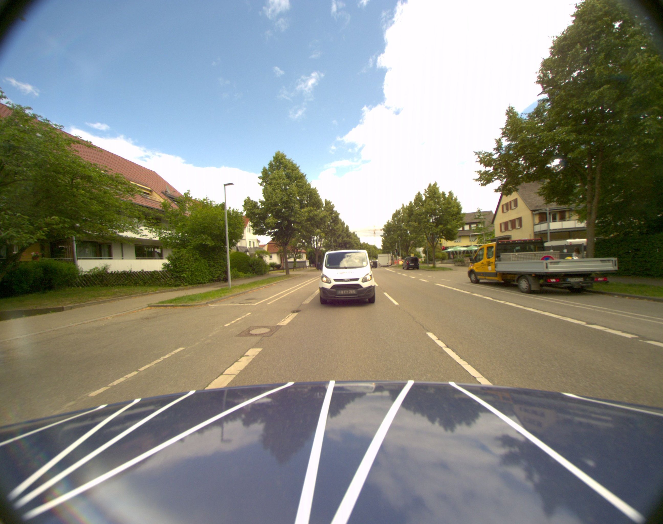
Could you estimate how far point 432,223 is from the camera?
96.1 feet

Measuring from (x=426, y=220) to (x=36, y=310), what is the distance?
92.6 feet

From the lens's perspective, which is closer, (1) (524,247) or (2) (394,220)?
(1) (524,247)

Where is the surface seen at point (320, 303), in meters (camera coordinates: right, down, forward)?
(-0.42, 1.37, 8.24)

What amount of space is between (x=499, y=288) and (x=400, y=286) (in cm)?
492

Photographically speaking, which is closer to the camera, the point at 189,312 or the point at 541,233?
the point at 189,312

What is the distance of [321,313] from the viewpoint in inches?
298

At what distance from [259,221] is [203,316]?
15395mm

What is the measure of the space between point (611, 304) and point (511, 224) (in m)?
30.7

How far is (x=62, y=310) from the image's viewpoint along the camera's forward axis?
797cm

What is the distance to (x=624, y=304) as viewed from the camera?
7.37 metres

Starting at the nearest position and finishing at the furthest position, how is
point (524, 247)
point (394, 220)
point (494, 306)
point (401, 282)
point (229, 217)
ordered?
1. point (494, 306)
2. point (524, 247)
3. point (229, 217)
4. point (401, 282)
5. point (394, 220)

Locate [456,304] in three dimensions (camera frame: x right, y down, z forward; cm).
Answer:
(443, 142, 831)

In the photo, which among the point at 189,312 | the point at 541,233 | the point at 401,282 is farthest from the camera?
the point at 541,233

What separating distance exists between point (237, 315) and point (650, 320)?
11070mm

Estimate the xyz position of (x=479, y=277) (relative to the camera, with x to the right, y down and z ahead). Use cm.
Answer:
(780, 68, 1234)

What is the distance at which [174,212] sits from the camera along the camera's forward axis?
53.7 ft

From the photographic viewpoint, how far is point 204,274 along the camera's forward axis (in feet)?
50.9

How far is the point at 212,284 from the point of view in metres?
16.4

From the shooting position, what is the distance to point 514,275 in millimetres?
9447

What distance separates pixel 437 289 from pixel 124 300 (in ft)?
48.6

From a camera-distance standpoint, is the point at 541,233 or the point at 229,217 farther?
the point at 541,233

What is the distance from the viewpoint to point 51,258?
14657 millimetres
